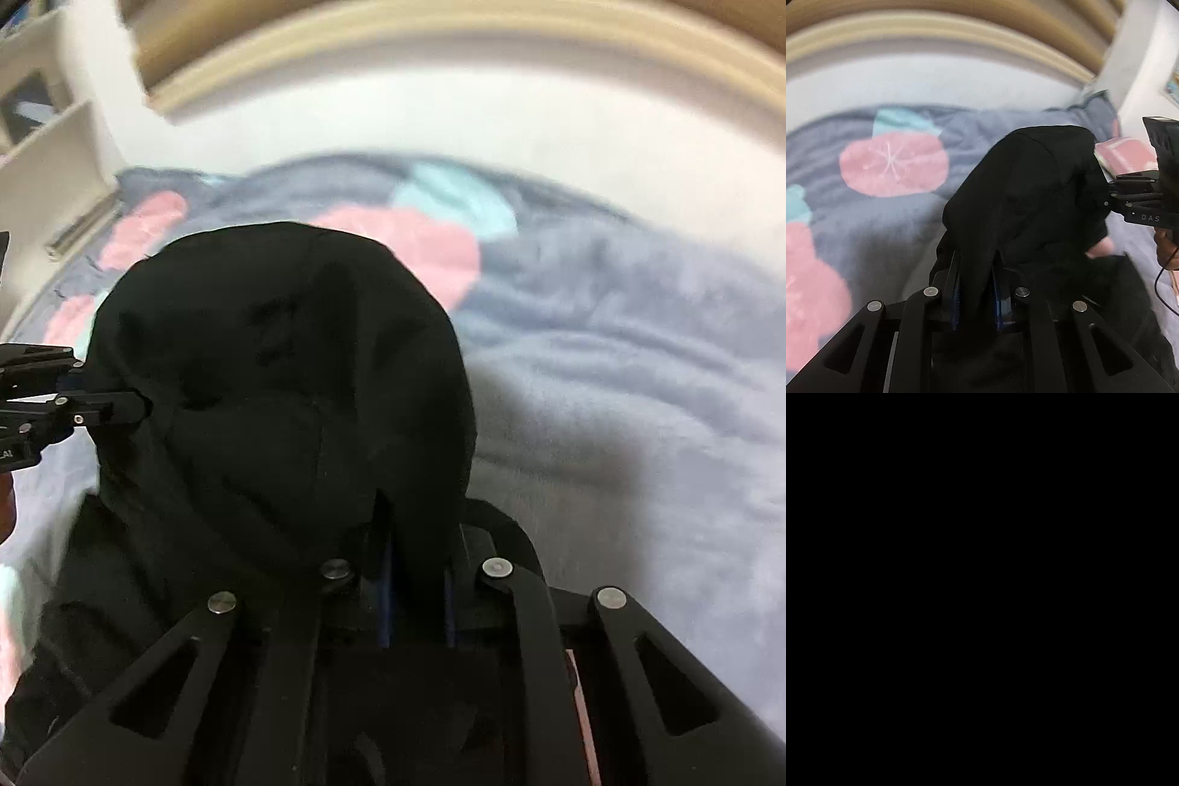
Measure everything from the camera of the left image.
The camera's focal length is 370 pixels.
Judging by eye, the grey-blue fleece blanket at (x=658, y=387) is 22.5 cm from the camera.
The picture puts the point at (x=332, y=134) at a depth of 52.4 cm.
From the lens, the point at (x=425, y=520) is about 9.8 cm away.
